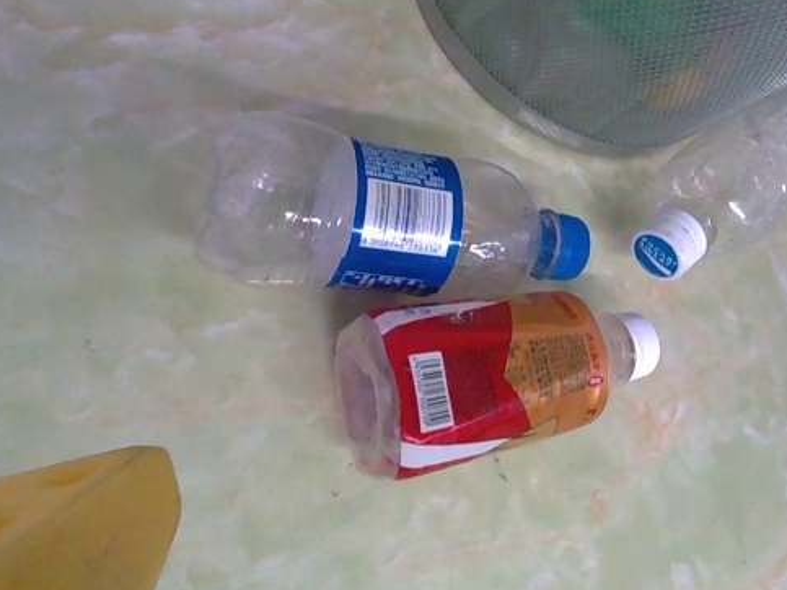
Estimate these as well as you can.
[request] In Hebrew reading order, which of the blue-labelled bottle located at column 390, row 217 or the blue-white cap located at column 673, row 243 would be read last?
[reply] the blue-labelled bottle
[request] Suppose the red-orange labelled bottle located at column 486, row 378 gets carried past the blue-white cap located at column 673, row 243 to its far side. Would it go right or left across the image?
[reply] right
